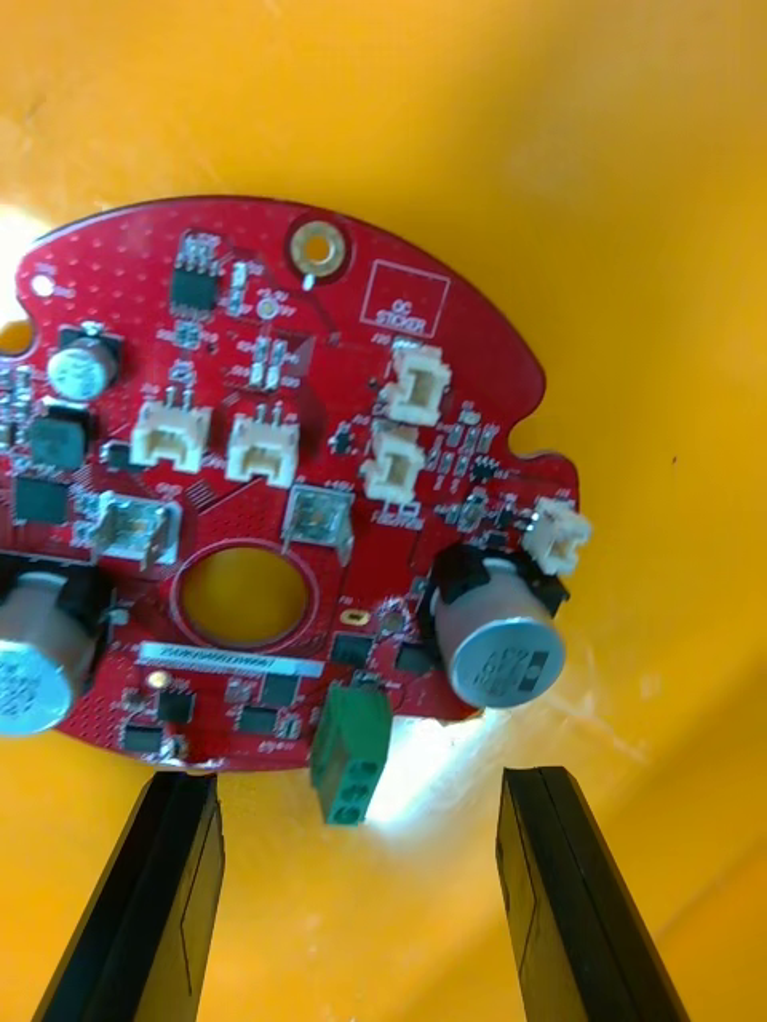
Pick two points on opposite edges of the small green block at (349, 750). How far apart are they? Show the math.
Physical size ≈ 2.3 cm
Edge pixels: (331, 824), (368, 677)
Size in pixels = √((368 − 331)² + (824 − 677)²) = 152 px
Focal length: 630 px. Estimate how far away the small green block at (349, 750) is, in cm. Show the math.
Depth = focal length × physical size ÷ size in pixels = 630 × 2.3 ÷ 152 = 9.5 cm
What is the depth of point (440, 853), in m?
0.126
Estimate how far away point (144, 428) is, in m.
0.072
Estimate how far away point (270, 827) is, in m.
0.117
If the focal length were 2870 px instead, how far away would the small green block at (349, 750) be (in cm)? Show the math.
Depth = focal length × physical size ÷ size in pixels = 2870 × 2.3 ÷ 152 = 43.4 cm
